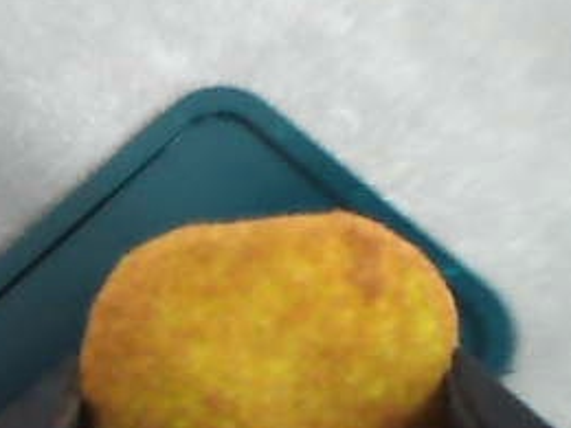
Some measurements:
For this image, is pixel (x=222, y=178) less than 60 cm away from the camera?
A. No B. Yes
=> B.
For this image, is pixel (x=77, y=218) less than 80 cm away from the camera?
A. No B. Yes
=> B.
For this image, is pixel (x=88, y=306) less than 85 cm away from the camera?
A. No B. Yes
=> B.
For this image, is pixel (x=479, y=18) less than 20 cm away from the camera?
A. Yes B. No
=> B.
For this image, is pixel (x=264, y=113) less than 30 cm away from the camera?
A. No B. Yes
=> A.
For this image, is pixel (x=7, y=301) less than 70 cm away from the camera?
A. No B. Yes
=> B.
